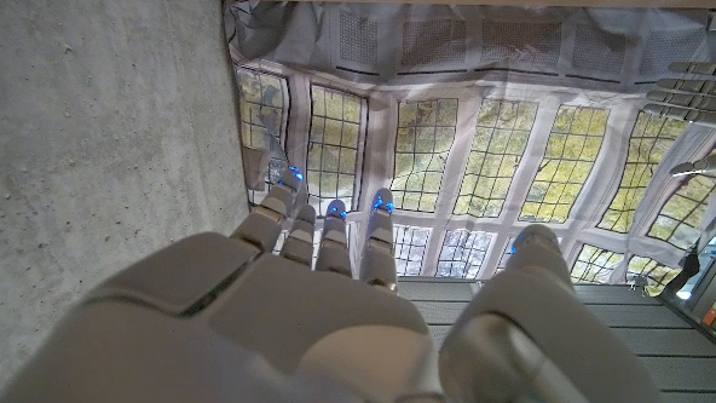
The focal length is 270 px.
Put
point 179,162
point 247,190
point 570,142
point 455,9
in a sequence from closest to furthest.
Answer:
point 179,162 < point 455,9 < point 570,142 < point 247,190

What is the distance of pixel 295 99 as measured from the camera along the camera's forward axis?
0.787 m

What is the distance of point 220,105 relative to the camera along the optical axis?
77.1 centimetres

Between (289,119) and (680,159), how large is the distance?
1.218 m

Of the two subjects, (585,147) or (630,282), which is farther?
(630,282)

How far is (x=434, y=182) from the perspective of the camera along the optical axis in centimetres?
83.9

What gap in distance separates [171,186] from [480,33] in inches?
32.24

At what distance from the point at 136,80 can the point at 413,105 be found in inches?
24.56

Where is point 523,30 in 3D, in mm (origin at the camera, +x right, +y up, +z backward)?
(431, 410, -701)

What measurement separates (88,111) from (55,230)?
16.4 centimetres

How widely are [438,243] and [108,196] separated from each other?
2.874 feet

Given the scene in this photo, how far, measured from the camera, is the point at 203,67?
690mm

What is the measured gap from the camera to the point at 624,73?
738mm

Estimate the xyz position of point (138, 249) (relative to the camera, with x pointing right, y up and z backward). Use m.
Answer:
(-0.401, -0.083, -0.500)

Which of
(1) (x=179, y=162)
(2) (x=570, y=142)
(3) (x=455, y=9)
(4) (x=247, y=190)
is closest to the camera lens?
(1) (x=179, y=162)

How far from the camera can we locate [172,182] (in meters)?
0.586

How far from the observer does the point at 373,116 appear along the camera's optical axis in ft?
2.600

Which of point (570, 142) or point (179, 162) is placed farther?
point (570, 142)

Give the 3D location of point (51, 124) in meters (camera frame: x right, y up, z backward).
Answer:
(-0.397, 0.092, -0.361)

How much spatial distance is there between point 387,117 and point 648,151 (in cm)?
83.0

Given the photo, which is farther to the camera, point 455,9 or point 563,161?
point 563,161

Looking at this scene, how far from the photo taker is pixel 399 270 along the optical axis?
39.76 inches

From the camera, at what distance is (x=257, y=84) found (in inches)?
30.75
